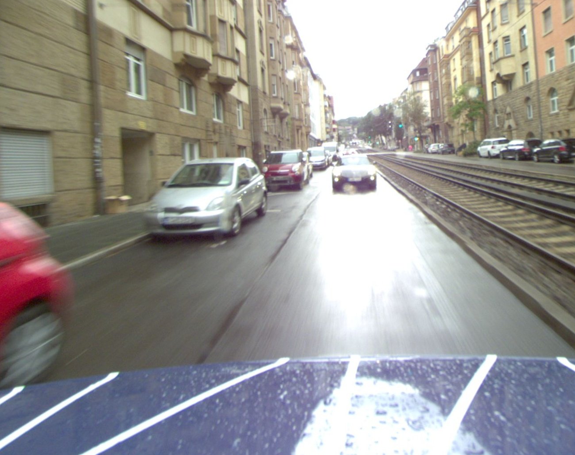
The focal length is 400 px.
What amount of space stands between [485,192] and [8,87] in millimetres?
11854

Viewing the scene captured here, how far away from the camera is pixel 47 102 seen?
9.74m

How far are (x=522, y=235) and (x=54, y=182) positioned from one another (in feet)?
32.9

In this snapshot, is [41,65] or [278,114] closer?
[41,65]

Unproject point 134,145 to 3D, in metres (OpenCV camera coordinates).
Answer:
(-5.10, -2.94, 14.70)

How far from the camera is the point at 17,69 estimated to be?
8.87 metres

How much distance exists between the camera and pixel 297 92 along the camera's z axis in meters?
49.0

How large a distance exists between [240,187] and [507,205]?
6.68 meters

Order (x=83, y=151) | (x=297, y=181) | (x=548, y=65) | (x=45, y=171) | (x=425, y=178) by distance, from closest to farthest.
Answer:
(x=45, y=171)
(x=83, y=151)
(x=297, y=181)
(x=425, y=178)
(x=548, y=65)

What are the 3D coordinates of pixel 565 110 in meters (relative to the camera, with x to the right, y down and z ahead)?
(20.96, -8.55, 26.23)

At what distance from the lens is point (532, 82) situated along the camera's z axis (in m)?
30.6

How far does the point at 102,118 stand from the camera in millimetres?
11625

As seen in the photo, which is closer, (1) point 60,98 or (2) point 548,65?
(1) point 60,98

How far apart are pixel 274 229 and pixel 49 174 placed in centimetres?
520

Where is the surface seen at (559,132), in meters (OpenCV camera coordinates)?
(21.41, -7.16, 27.75)

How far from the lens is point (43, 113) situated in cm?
957

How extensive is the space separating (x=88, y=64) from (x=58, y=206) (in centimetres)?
373

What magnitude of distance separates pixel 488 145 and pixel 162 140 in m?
27.0

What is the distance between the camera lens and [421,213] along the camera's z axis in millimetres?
9293

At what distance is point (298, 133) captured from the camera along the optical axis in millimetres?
50013

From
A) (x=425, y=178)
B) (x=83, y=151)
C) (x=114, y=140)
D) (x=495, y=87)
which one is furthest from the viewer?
(x=495, y=87)

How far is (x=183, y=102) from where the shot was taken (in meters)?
17.2

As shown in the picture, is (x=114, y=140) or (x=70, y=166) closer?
(x=70, y=166)
